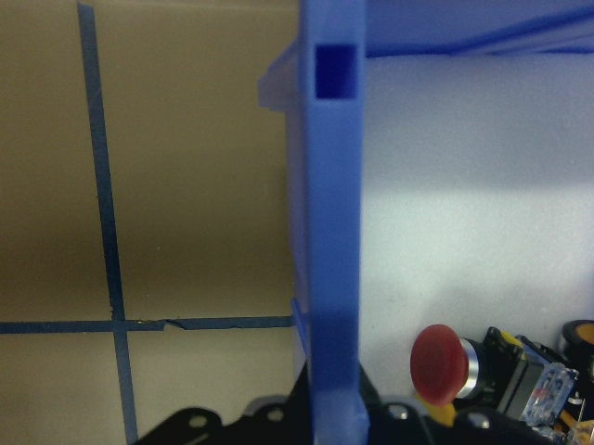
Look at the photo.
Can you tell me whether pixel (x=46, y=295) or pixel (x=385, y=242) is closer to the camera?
Pixel (x=385, y=242).

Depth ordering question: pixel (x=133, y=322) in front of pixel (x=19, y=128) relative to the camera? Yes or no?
No.

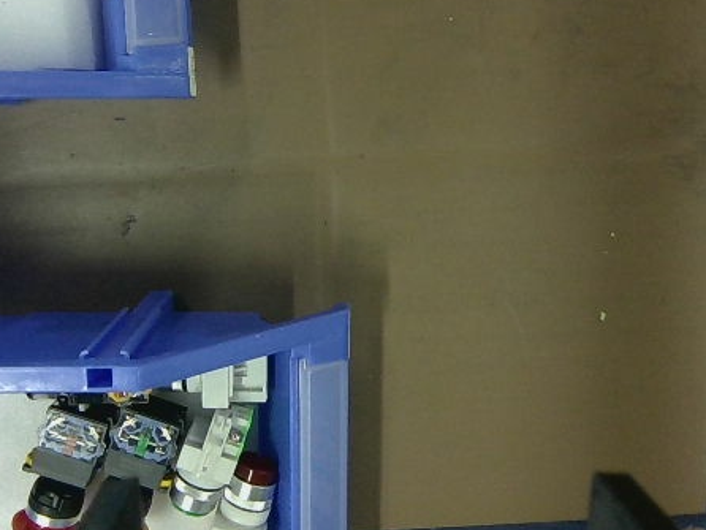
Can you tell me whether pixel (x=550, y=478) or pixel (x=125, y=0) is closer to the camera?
Pixel (x=125, y=0).

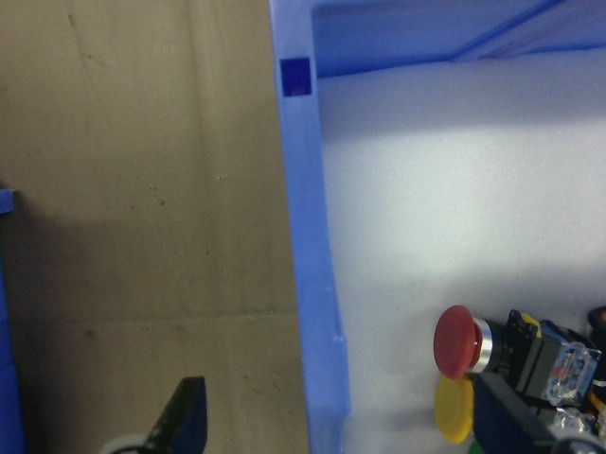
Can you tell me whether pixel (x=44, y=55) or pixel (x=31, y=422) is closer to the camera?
Pixel (x=44, y=55).

